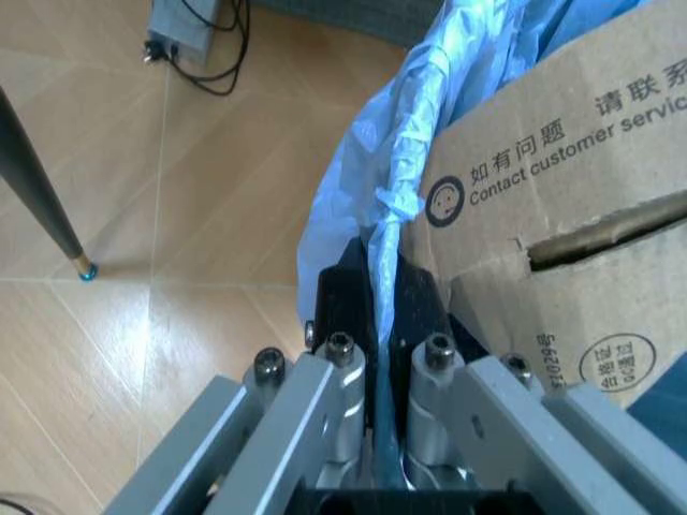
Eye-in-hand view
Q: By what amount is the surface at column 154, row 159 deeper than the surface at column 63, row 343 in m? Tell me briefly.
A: About 0.119 m further away.
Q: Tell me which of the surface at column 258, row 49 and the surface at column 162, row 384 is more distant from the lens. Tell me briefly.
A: The more distant is the surface at column 258, row 49.
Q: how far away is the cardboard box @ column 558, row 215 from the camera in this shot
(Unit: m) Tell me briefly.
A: It's roughly 0.117 m from the lens.
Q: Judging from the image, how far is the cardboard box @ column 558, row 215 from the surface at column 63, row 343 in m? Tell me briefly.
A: It comes to 0.884 m.
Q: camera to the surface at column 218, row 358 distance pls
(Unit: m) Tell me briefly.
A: The camera is 0.789 m from the surface at column 218, row 358.
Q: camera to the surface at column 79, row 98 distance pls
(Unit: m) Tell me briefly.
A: Somewhere near 0.807 m.
